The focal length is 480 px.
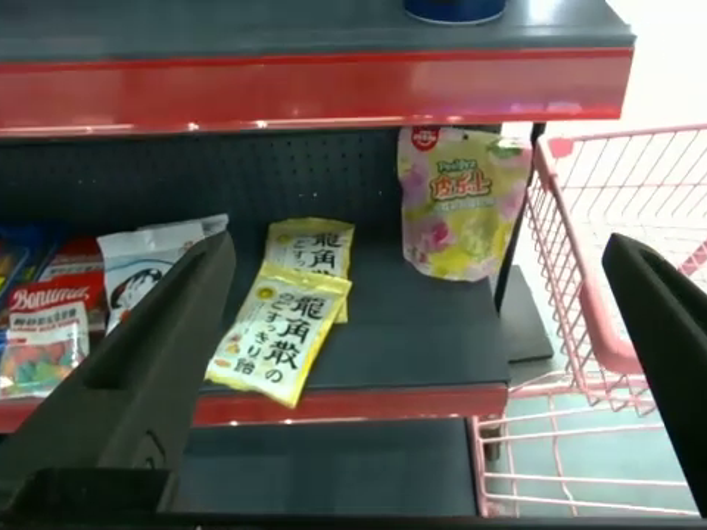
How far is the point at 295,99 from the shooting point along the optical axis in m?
0.279

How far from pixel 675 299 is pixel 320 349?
54.3cm

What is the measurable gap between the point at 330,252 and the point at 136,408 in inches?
24.24

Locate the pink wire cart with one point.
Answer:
(569,280)

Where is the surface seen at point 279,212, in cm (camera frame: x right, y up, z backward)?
(-11.2, 7.9, -74.3)

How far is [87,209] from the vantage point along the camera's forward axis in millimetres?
754

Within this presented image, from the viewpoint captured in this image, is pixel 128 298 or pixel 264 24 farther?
pixel 128 298

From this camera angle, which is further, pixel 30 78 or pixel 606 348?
pixel 606 348

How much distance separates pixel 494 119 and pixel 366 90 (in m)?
0.078

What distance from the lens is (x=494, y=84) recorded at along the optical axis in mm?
272

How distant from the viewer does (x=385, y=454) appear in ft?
2.945

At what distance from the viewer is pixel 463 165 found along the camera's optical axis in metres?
0.601

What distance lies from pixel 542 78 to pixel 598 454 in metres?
0.938

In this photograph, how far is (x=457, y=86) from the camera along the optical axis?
27.3 cm

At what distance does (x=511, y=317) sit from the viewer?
1.152 m

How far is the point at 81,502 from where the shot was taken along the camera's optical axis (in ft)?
0.210

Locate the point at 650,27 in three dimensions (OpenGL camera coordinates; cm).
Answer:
(140.3, 112.6, -221.7)

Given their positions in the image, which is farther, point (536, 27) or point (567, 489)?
point (567, 489)
